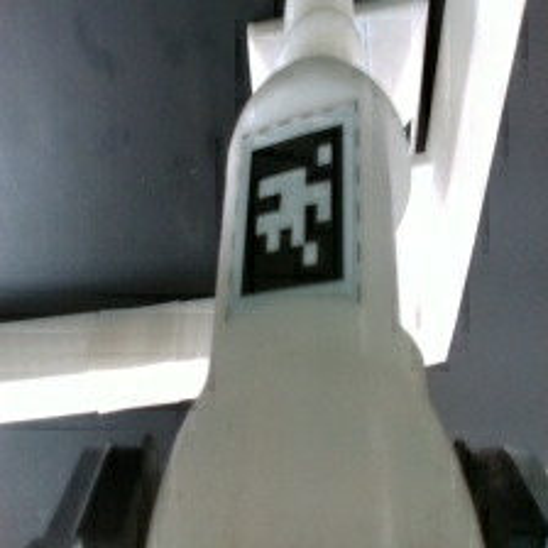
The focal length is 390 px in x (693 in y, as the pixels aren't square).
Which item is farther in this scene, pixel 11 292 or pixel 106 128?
pixel 11 292

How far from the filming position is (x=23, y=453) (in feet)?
0.99

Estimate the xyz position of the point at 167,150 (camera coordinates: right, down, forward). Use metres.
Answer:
(-0.060, -0.037, 0.212)

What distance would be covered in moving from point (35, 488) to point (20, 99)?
0.21 meters

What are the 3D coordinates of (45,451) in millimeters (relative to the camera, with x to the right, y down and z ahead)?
(-181, 80, 302)

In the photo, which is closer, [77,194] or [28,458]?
[77,194]

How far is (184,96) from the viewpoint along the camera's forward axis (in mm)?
201

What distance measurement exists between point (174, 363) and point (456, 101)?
6.79 inches

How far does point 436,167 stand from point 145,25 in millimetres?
150

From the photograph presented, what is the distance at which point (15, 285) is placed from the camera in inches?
9.42

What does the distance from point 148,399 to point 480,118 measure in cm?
20.4

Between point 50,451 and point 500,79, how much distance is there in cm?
33.2

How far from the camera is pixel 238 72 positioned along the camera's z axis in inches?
7.79

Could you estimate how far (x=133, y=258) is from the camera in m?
0.24

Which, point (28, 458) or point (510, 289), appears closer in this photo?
point (510, 289)

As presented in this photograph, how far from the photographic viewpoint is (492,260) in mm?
259

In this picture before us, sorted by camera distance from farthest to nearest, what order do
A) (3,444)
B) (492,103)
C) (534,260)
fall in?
(3,444) → (534,260) → (492,103)

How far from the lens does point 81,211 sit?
8.77 inches

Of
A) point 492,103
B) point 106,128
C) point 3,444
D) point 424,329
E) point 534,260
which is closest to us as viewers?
point 492,103

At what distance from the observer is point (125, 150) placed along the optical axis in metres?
0.21

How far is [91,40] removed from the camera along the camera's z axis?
7.34 inches

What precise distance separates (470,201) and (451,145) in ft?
0.08

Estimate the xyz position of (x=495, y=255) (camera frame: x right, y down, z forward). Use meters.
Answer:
(0.144, -0.005, 0.258)
